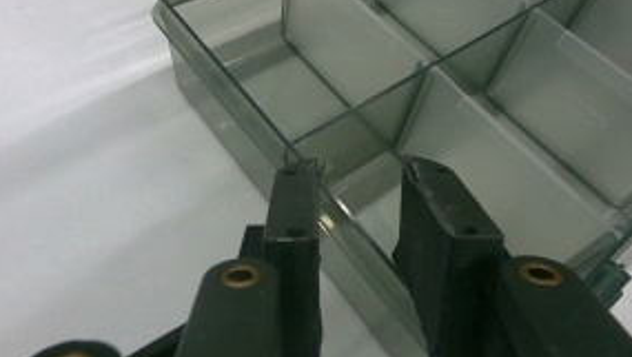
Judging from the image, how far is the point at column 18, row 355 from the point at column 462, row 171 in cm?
Approximately 12.6 centimetres
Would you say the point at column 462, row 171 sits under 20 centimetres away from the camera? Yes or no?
Yes
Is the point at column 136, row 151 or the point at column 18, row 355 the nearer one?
The point at column 18, row 355
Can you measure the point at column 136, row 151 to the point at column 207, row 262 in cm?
Approximately 4.5 centimetres
